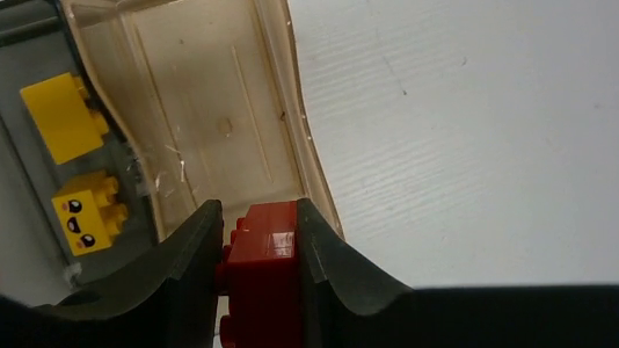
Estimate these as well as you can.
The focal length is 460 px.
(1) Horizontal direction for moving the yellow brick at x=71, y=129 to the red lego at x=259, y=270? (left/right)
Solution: right
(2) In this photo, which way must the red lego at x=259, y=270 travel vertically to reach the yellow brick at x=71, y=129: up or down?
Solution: up
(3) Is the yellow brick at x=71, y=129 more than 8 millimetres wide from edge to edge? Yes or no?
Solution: Yes.
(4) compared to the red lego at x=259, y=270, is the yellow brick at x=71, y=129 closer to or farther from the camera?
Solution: farther
